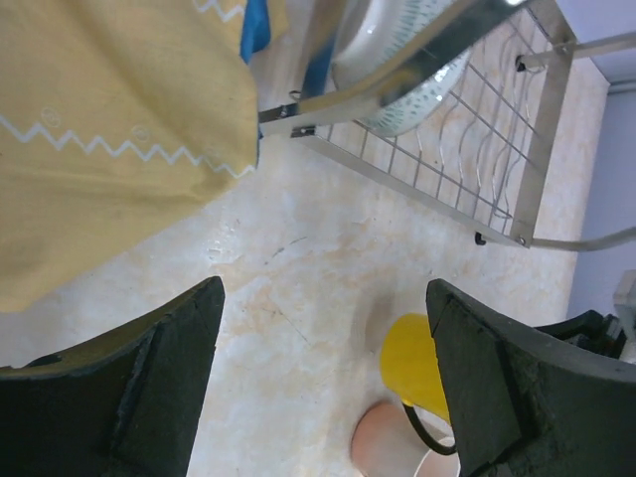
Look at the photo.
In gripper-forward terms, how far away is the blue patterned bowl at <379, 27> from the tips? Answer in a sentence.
That'd be 17.1 cm.

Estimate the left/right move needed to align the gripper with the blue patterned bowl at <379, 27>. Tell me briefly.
For the blue patterned bowl at <379, 27>: 3.2 cm right.

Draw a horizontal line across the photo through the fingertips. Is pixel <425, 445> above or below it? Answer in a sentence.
Pixel <425, 445> appears below the fingertips in the photo.

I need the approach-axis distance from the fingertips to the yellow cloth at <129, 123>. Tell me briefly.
About 13.3 cm, forward only.

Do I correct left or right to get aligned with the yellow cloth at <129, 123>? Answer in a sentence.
I'd say left.

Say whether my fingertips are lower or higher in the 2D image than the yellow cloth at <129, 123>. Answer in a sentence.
The fingertips are lower in the 2D image.

